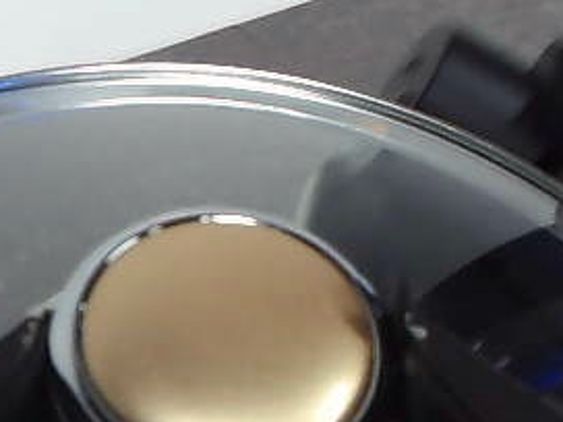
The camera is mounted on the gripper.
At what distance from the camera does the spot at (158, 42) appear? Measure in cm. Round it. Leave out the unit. 95
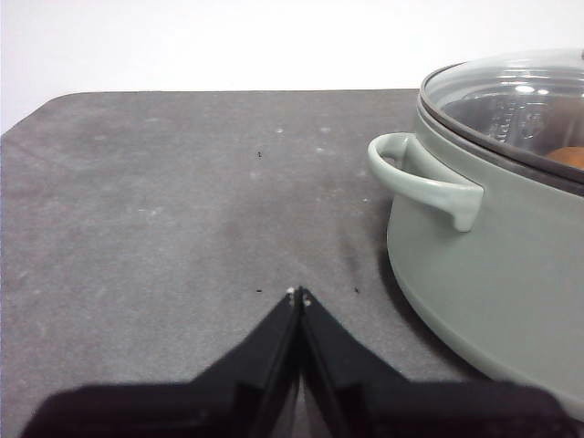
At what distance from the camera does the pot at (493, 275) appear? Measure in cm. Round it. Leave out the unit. 20
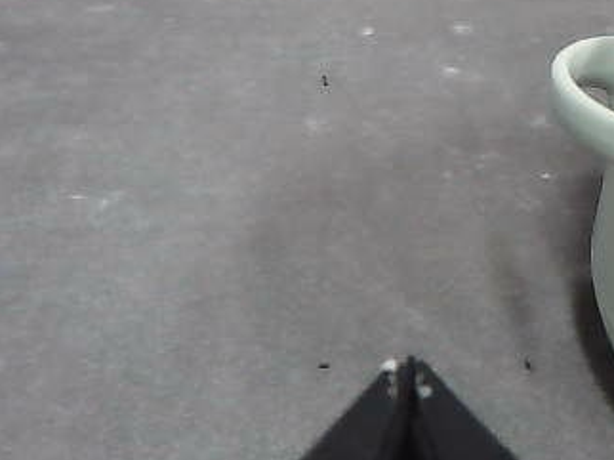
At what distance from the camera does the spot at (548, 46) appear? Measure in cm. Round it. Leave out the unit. 54
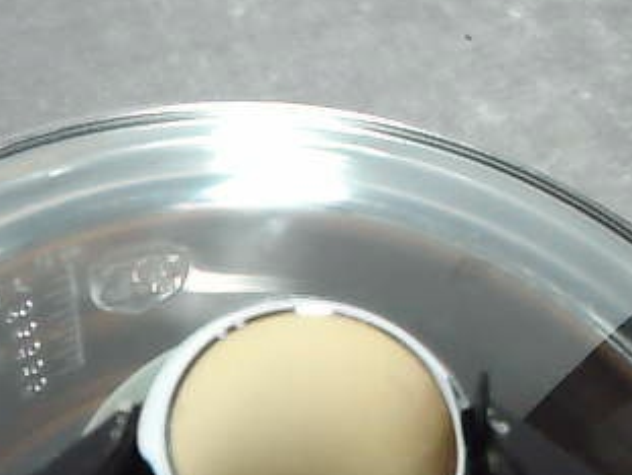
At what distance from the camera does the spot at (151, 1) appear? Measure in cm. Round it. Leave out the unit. 47
